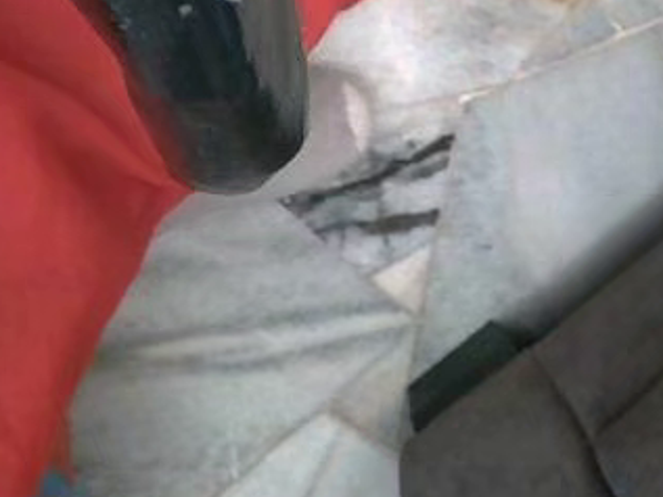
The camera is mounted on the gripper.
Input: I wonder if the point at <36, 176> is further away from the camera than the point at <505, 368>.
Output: nope
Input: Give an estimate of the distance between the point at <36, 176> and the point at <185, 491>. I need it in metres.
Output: 0.587
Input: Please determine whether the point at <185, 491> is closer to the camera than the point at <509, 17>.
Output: nope
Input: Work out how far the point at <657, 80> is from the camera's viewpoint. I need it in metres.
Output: 0.762
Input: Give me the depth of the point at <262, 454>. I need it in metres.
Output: 0.912
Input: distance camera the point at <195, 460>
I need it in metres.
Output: 0.897
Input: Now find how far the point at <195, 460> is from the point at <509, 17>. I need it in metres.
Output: 0.551
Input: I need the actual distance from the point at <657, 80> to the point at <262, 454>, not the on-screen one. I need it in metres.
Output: 0.564
